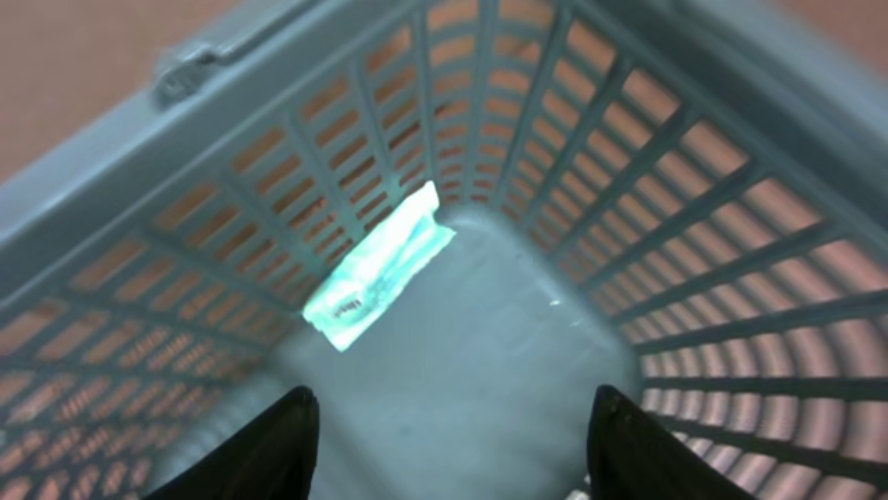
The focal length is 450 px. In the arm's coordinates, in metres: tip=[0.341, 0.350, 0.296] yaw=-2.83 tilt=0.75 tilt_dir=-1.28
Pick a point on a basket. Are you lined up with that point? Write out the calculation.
Basket: pixel (648, 154)
Where the gripper would land if it went straight down: (435, 395)
Offset right in the image ≈ 0.099 m
Offset up in the image ≈ 0.113 m
Image right, in the arm's axes = (cos(yaw), sin(yaw)) = (cos(-2.83), sin(-2.83)) = (-0.952, -0.307)
Image up, in the arm's axes = (-sin(yaw), cos(yaw)) = (0.307, -0.952)
Move = offset right * image right + offset up * image up = 0.099 * (-0.952, -0.307) + 0.113 * (0.307, -0.952) = (-0.060, -0.138) m
New position = tip + move = (0.341, 0.350) + (-0.060, -0.138) = (0.281, 0.212) m
Length of the move = sqrt((-0.060)^2 + (-0.138)^2) = 0.150 m
Lined up (within 0.02 m)? 0.150 >= 0.02, so no
